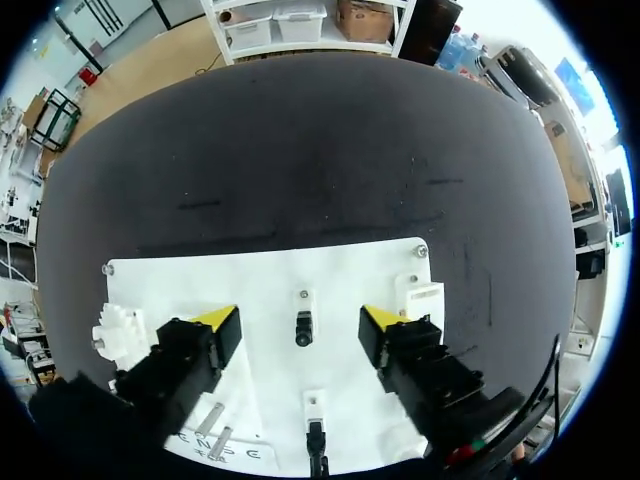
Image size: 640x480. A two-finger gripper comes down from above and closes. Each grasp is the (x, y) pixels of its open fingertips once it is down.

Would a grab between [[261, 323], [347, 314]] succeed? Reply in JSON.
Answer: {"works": true}

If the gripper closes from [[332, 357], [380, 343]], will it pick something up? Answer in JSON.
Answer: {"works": false, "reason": "misses"}

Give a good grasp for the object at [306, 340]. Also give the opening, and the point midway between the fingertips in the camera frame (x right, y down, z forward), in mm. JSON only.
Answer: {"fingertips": [[279, 324], [329, 318]], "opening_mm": 30, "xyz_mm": [-2, 52, 118]}

